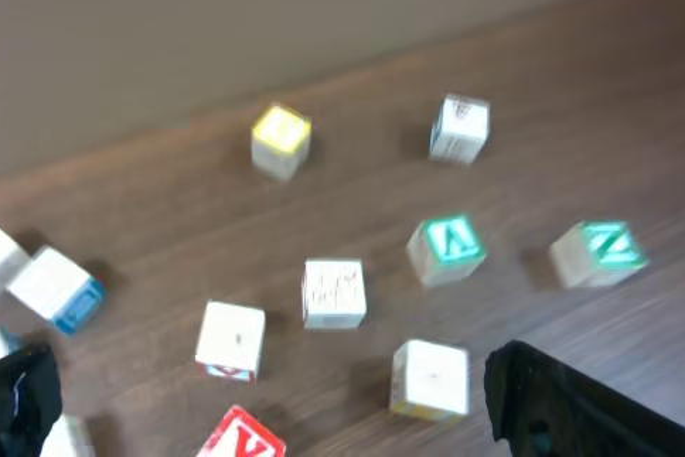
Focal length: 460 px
Please report the distance between the lens and the pale cube @ (231, 340). I need it in millimeters.
Roughly 226 millimetres
Any idea how wide the plain cube @ (432, 378) is? I need it in millimeters.
Roughly 38 millimetres
If I'm looking through this camera, how far away is the plain cube @ (432, 378)? I need it in millimeters.
Roughly 220 millimetres
